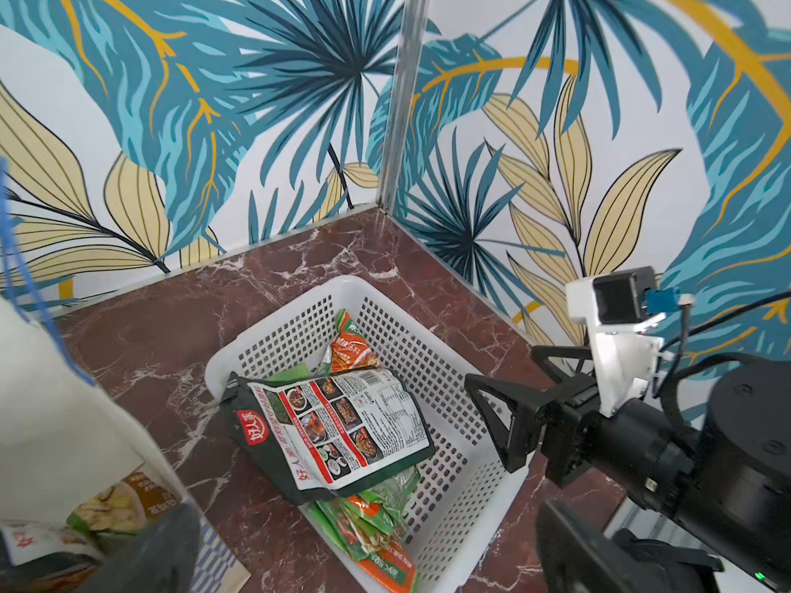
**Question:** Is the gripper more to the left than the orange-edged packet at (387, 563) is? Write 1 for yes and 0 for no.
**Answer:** 1

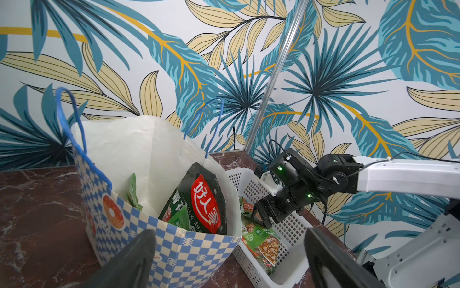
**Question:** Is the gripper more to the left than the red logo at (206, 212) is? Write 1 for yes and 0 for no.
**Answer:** 0

